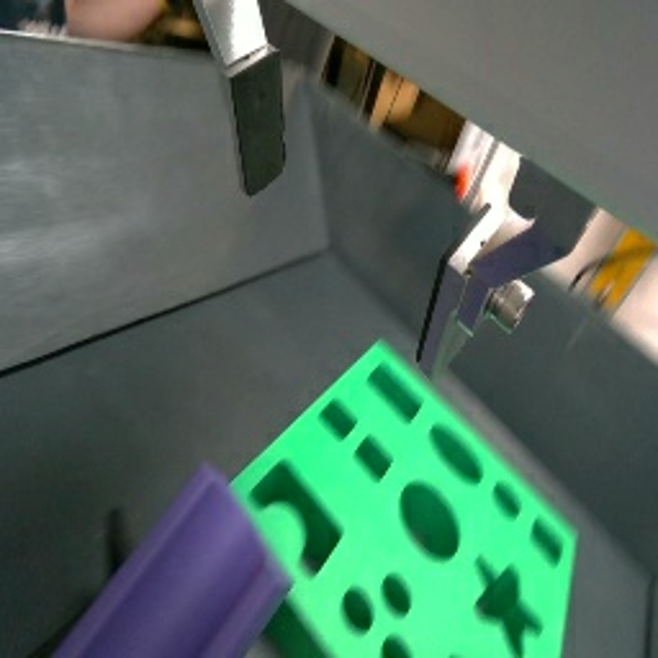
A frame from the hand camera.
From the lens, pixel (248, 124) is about 14.6 centimeters away.
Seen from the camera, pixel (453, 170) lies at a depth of 54.7 centimeters.
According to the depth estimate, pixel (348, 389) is 37.7 centimeters from the camera.
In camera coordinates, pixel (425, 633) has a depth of 26.2 centimeters.
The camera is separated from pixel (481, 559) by 31.4 centimeters.
